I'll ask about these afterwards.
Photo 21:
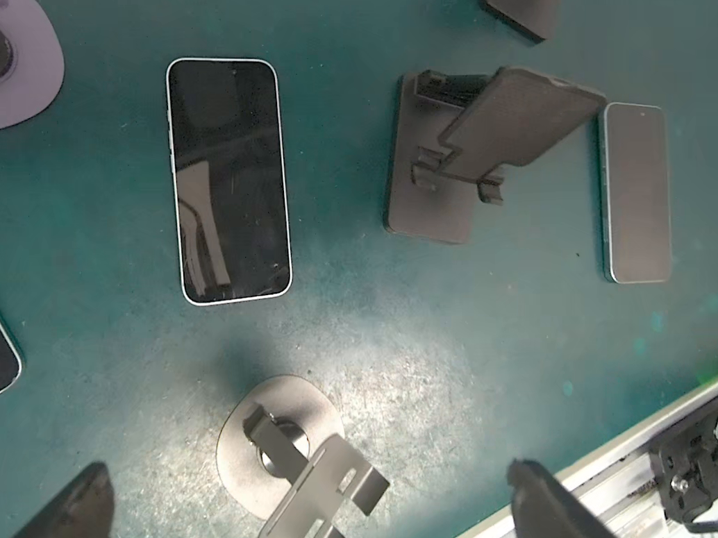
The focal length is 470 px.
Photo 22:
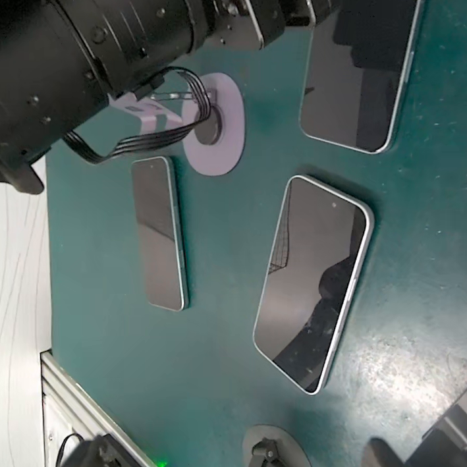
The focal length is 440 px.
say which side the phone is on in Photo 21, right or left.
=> left
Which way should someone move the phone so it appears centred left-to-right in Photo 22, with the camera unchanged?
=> left
